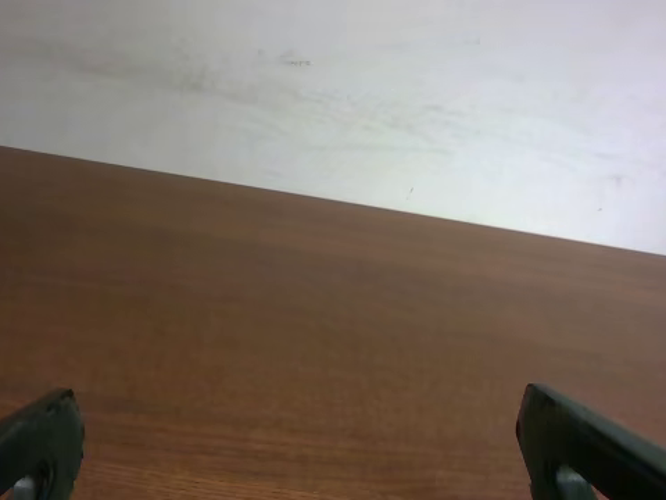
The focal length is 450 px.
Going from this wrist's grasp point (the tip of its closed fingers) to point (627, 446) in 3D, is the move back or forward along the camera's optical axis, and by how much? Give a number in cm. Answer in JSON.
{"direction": "back", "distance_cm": 2.6}

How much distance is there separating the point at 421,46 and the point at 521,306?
0.322 metres

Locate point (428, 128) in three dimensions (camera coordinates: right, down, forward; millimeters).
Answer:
(122, -157, 592)

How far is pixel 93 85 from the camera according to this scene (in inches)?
22.17

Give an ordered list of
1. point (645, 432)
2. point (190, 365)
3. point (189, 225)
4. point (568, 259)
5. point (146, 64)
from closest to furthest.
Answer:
point (190, 365), point (645, 432), point (189, 225), point (146, 64), point (568, 259)

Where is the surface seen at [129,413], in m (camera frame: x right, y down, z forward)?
(-0.131, 0.105, 0.280)

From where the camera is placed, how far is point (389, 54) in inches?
21.60

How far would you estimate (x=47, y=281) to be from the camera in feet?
1.231

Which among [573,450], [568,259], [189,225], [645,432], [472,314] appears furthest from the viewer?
[568,259]

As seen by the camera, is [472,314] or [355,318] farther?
[472,314]

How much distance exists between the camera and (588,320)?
48.8cm

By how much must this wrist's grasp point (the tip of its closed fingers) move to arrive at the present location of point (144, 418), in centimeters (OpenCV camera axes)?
(-11.3, 7.4, 18.4)

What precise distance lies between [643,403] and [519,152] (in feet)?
1.111

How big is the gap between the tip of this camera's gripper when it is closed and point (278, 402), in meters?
0.233

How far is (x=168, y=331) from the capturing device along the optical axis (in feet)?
1.155

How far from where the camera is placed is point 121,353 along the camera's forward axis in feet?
1.057

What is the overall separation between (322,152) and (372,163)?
6.9 cm

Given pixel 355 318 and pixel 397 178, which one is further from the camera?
pixel 397 178

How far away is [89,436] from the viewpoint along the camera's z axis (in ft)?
0.854

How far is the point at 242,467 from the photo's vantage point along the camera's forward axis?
0.266 m

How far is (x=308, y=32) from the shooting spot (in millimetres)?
536

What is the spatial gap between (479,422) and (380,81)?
1.344 feet

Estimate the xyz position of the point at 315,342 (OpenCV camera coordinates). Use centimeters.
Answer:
(-1.5, 7.7, 37.5)

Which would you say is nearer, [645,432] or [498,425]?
[498,425]

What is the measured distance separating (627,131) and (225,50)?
519mm

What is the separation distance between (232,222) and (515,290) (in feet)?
1.090

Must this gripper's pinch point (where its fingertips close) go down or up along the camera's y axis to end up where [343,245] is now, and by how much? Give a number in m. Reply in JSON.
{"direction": "up", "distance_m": 0.040}
